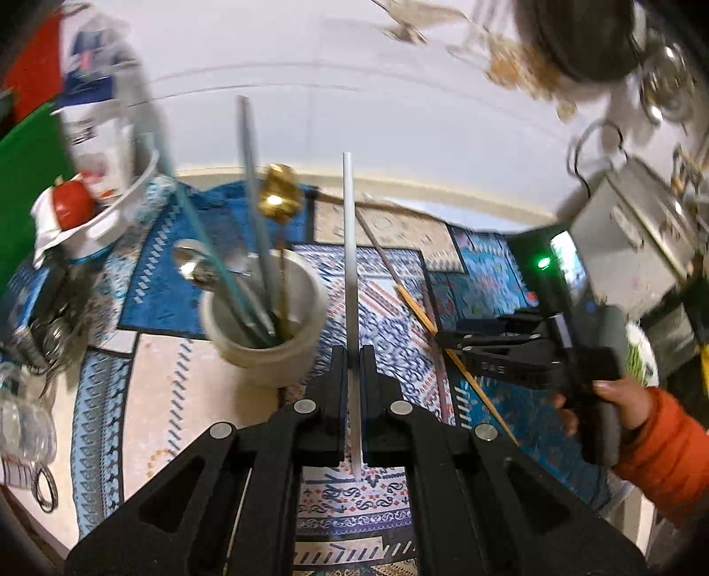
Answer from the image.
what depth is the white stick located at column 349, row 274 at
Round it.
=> 14 centimeters
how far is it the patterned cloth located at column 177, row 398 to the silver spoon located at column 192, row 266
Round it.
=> 14 centimeters
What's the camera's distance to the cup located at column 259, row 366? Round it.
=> 16 centimeters
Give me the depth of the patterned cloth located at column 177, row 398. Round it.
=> 21 centimeters
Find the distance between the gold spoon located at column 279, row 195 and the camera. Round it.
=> 19 centimeters
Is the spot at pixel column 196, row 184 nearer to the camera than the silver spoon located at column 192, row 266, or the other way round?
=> The silver spoon located at column 192, row 266
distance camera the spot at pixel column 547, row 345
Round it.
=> 15 centimeters
